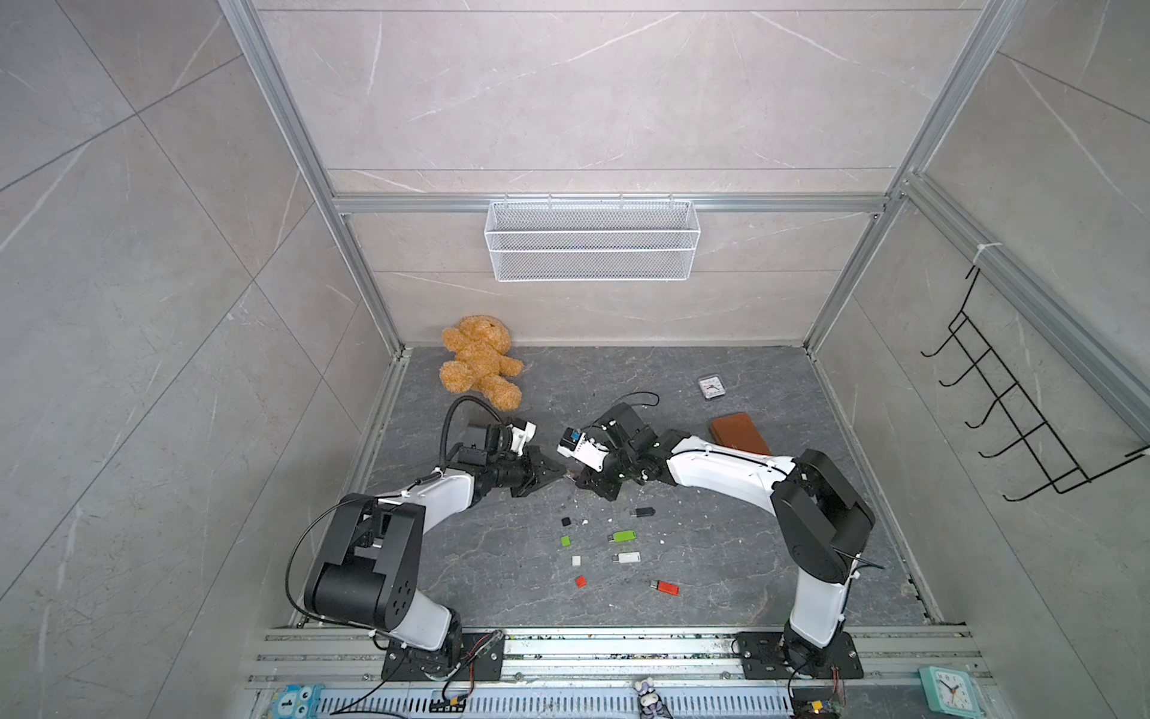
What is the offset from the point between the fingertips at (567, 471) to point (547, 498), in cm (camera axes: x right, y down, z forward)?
-4.5, 6.9, 5.9
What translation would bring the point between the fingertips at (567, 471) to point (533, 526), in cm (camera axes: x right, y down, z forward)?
-7.2, 11.8, 2.6
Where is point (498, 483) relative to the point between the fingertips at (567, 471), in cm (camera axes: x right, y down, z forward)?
-12.3, 0.6, -7.8
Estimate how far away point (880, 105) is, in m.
0.815
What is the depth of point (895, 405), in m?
0.984
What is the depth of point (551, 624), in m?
0.787
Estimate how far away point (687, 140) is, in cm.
84.8
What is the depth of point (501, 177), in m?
0.904
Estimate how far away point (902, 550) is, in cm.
92.0
